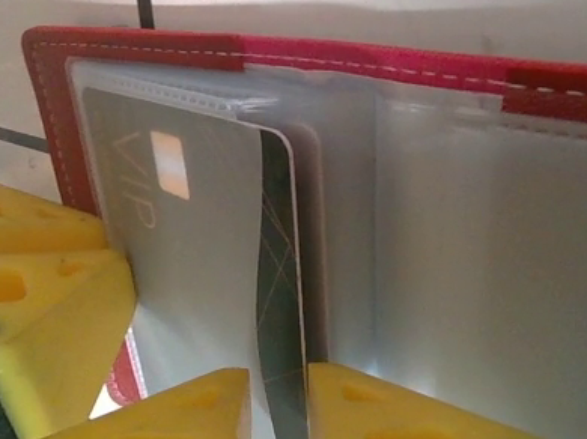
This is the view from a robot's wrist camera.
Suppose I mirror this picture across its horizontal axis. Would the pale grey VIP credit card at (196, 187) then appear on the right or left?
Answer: Left.
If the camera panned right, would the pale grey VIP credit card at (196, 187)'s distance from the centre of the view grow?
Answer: Yes.
